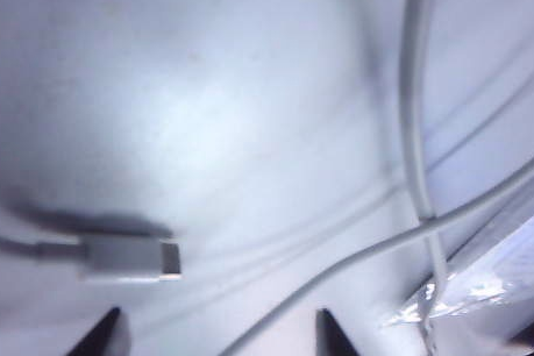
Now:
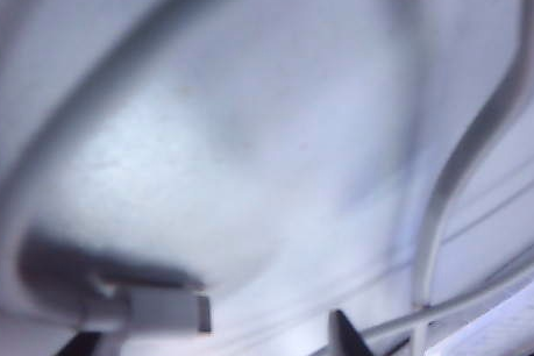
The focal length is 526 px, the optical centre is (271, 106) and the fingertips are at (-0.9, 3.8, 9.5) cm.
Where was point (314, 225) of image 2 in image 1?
[288, 143]
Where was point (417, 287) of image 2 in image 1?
[418, 204]
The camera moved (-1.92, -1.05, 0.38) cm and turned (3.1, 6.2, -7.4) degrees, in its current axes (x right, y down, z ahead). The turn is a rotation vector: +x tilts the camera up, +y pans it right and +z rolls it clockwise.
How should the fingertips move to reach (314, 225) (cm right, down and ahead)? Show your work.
In image 1: (288, 143)
Lens distortion: small
With the camera's turn undone = (288, 143) rotated by (-3.1, -6.2, 7.4) degrees = (224, 170)
Shift in x = 224 - 314 = -90 px
Pixels from centre = 224 - 271 = -47 px
Depth = (focal length * move right - pixels from centre * move ahead) / shift = (526 * (-1.92) - (-47) * 0.38) / (-90) = (-1009.92 - (-17.86)) / (-90) = -992.06 / (-90) = 11.0 cm
Right of the camera = (x - centre x) * depth / focal length = (314 - 271) * 11.0 / 526 = 0.9 cm
Down from the camera = (y - centre y) * depth / focal length = (225 - 106) * 11.0 / 526 = 2.5 cm
Offset = (right, down, depth) - fingertips = (0.9, 2.5, 11.0) - (-0.9, 3.8, 9.5) = (1.8, -1.3, 1.5) cm
Is that point where the fingertips would close? no
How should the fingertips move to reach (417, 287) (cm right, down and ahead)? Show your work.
In image 1: (418, 204)
Lens distortion: small
With the camera's turn undone = (418, 204) rotated by (-3.1, -6.2, 7.4) degrees = (344, 246)
Shift in x = 344 - 417 = -73 px
Pixels from centre = 344 - 271 = 73 px
Depth = (focal length * move right - pixels from centre * move ahead) / shift = (526 * (-1.92) - 73 * 0.38) / (-73) = (-1009.92 - 27.74) / (-73) = -1037.66 / (-73) = 14.2 cm
Right of the camera = (x - centre x) * depth / focal length = (417 - 271) * 14.2 / 526 = 3.9 cm
Down from the camera = (y - centre y) * depth / focal length = (287 - 106) * 14.2 / 526 = 4.9 cm
Offset = (right, down, depth) - fingertips = (3.9, 4.9, 14.2) - (-0.9, 3.8, 9.5) = (4.8, 1.1, 4.7) cm
Is that point where the fingertips would close? no
